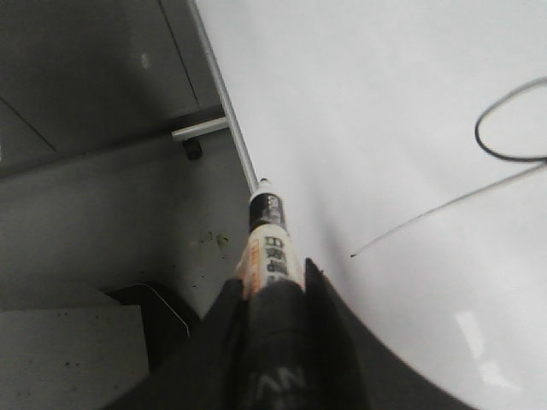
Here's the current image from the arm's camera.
(1) What's the camera's distance to the spot at [421, 67]?
1. 28.6 cm
2. 3.0 cm
3. 6.3 cm
4. 13.4 cm
Solution: 1.
(2) From where the camera is, is the spot at [156, 143] the more distant one compared to the spot at [225, 35]?
1. No
2. Yes
Solution: 2.
(3) Work out how far the spot at [533, 26] is from the camera's viewpoint.
1. 15.8 cm
2. 7.8 cm
3. 11.1 cm
4. 22.6 cm
Solution: 4.
(4) Estimate how far from the lens the spot at [504, 118] is.
1. 11.0 cm
2. 5.0 cm
3. 24.1 cm
4. 52.9 cm
Solution: 3.
(5) how far away is the spot at [421, 67] from the spot at [157, 51]
1. 44.3 cm
2. 25.6 cm
3. 76.6 cm
4. 14.8 cm
Solution: 3.
(6) Who's farther from the camera here, the spot at [162, 184] or the spot at [157, 51]?
1. the spot at [157, 51]
2. the spot at [162, 184]
Solution: 2.
